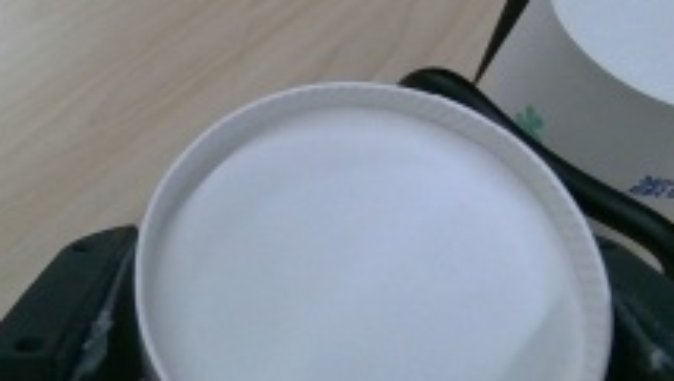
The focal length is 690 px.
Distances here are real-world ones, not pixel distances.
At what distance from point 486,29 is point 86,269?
0.954 ft

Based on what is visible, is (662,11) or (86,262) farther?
(662,11)

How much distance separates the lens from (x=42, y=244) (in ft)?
0.806

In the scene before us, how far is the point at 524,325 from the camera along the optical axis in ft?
0.270

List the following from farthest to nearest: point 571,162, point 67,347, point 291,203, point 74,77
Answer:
1. point 74,77
2. point 571,162
3. point 291,203
4. point 67,347

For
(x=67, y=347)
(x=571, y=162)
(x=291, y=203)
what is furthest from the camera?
(x=571, y=162)

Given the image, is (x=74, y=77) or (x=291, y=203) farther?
(x=74, y=77)

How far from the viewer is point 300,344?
0.078 meters

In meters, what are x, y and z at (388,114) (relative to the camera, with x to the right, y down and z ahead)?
(0.007, -0.010, 0.095)

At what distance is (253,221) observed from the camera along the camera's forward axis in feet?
0.279

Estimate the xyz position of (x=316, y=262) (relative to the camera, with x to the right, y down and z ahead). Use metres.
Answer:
(-0.003, 0.009, 0.083)

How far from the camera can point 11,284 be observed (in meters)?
0.235

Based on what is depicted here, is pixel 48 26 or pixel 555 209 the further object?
pixel 48 26

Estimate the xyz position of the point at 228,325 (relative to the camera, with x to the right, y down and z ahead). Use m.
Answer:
(-0.013, 0.016, 0.078)

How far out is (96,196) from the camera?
260 millimetres

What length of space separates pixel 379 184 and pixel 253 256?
20 millimetres

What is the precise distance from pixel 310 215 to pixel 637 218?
68 millimetres

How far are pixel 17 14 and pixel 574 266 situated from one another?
296 millimetres

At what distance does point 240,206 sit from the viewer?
0.282 ft

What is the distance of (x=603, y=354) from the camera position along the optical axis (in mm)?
78

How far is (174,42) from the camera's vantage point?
31.0 cm

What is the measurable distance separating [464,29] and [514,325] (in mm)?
275
